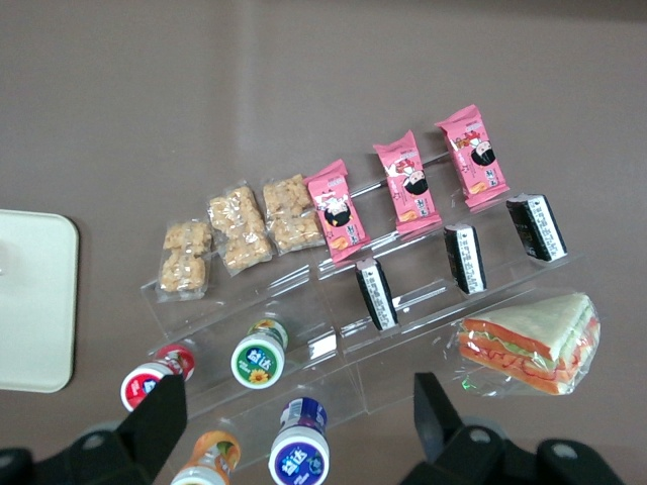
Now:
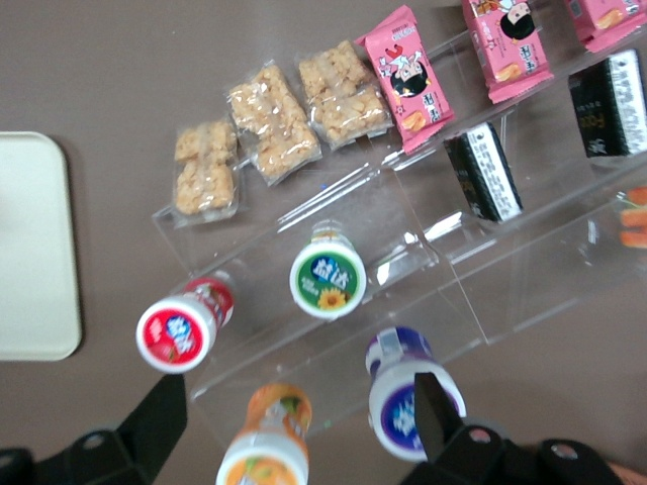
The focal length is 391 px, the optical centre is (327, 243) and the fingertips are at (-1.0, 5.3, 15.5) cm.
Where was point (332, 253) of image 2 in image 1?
[261, 346]
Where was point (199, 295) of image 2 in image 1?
[169, 361]
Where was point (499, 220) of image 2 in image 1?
[381, 329]
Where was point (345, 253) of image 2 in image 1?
[270, 346]
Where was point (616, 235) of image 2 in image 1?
[457, 347]
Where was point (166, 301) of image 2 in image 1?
[144, 367]
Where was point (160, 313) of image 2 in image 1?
[139, 376]
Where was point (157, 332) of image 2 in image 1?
[135, 389]
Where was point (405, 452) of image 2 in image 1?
out of view
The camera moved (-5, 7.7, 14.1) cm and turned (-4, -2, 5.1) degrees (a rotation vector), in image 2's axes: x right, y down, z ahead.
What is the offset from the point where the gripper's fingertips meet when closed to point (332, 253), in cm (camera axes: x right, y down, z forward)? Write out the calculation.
Match in image 1: (261, 346)
Lens distortion: small
Without the rotation = (261, 346) rotated by (4, 2, -5.1) degrees = (284, 322)
Parallax in y = 322 - 253 = 69 px
Pixels from centre = 322 - 243 = 79 px
Depth = (focal length × move down - pixels from centre × move ahead) / parallax = (391 × 7.7 - 79 × 14.1) / 69 = (3010.7 - 1113.9) / 69 = 1896.8 / 69 = 27.5 cm
Right of the camera = (x - centre x) × depth / focal length = (332 - 327) × 27.5 / 391 = 0.4 cm
Down from the camera = (y - centre y) × depth / focal length = (253 - 243) × 27.5 / 391 = 0.7 cm
Offset = (right, down, depth) - fingertips = (0.4, 0.7, 27.5) - (-1.0, 5.3, 15.5) = (1.4, -4.6, 12.0) cm
Between the fingers? no
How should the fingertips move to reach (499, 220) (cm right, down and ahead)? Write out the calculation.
Match in image 1: (381, 329)
Lens distortion: small
Without the rotation = (381, 329) rotated by (4, 2, -5.1) degrees = (400, 296)
Parallax in x = 400 - 499 = -99 px
Pixels from centre = 400 - 327 = 73 px
Depth = (focal length × move right - pixels from centre × move ahead) / parallax = (391 × (-5) - 73 × 14.1) / (-99) = (-1955 - 1029.3) / (-99) = -2984.3 / (-99) = 30.1 cm
Right of the camera = (x - centre x) × depth / focal length = (499 - 327) × 30.1 / 391 = 13.2 cm
Down from the camera = (y - centre y) × depth / focal length = (220 - 243) × 30.1 / 391 = -1.8 cm
Offset = (right, down, depth) - fingertips = (13.2, -1.8, 30.1) - (-1.0, 5.3, 15.5) = (14.2, -7.1, 14.6) cm
Between the fingers? no
